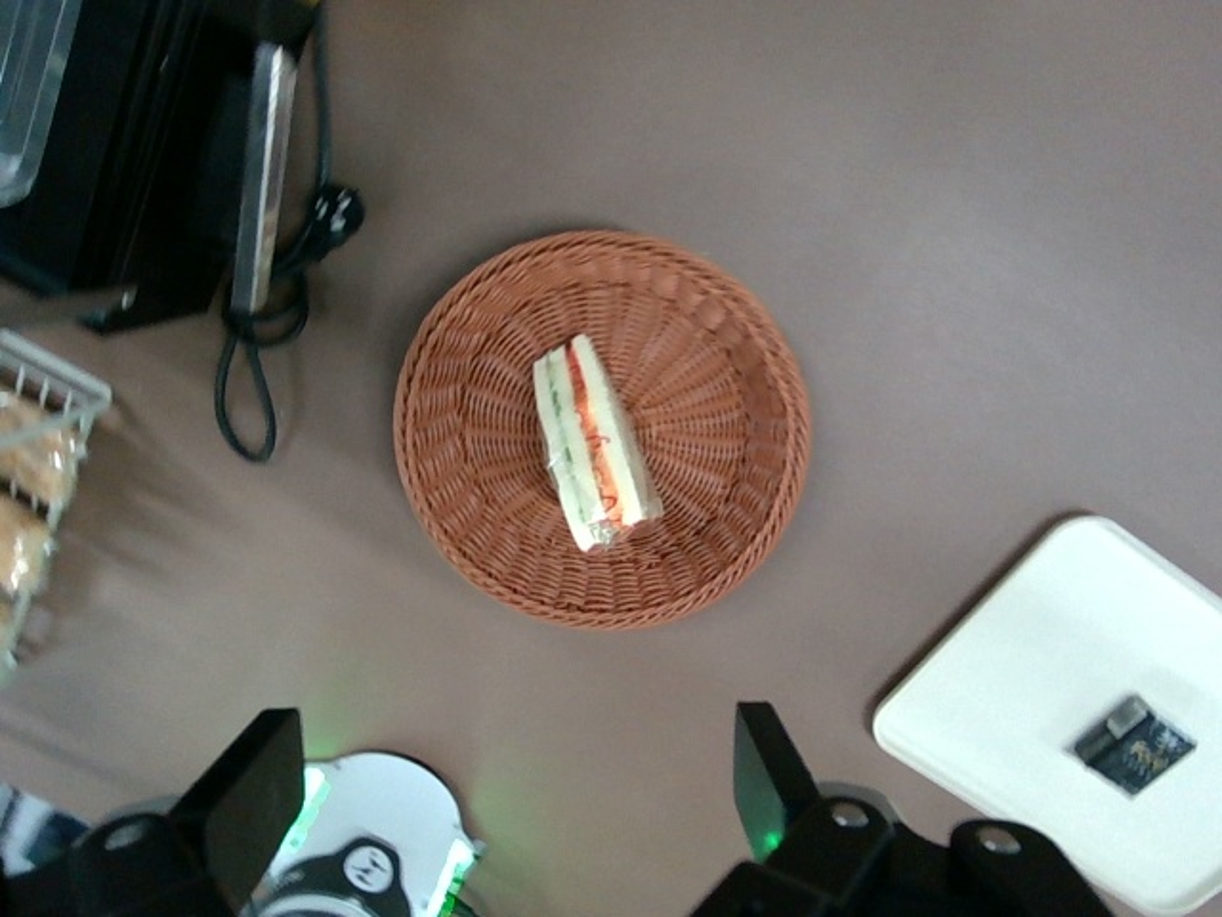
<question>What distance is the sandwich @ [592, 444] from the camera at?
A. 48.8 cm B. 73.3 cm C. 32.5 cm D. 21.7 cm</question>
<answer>A</answer>
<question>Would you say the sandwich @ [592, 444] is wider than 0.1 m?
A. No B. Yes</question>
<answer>A</answer>
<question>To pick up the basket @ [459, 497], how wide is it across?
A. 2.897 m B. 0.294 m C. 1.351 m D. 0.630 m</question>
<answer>B</answer>
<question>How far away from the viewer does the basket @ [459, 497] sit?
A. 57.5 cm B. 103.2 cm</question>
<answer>A</answer>
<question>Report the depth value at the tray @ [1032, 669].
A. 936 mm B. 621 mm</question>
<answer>B</answer>
